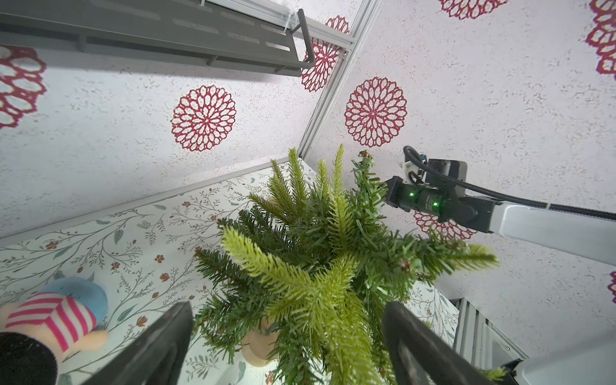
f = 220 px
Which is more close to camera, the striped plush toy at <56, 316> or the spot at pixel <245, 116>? the striped plush toy at <56, 316>
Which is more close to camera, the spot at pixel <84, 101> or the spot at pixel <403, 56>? the spot at pixel <84, 101>
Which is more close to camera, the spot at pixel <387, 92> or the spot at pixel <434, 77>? the spot at pixel <434, 77>
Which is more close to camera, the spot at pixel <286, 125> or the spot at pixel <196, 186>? the spot at pixel <196, 186>
